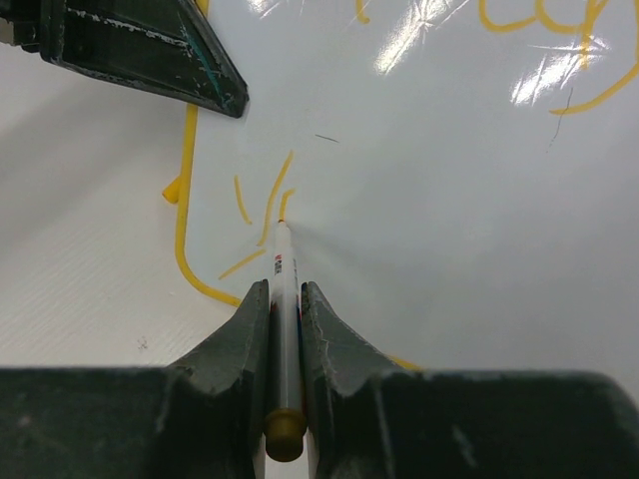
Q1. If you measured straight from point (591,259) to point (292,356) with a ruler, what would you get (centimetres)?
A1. 15.1

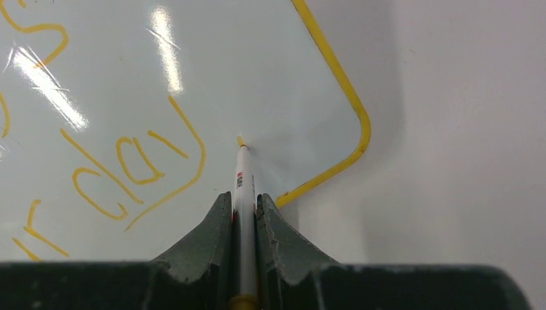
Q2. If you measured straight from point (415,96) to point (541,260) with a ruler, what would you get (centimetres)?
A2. 11.9

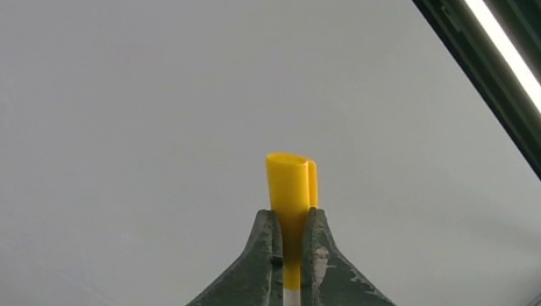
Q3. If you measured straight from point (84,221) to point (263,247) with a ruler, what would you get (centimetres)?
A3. 71.6

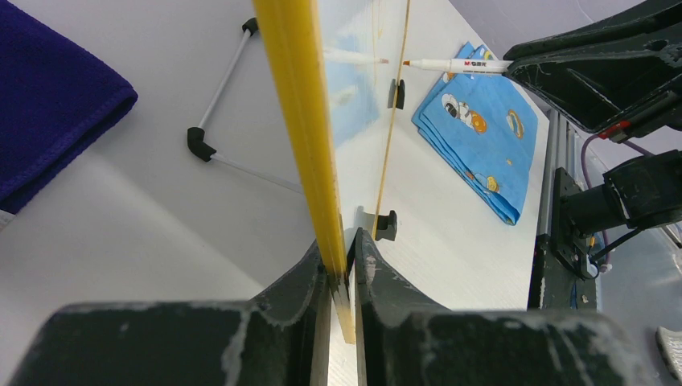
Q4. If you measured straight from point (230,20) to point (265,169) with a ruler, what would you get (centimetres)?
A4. 14.6

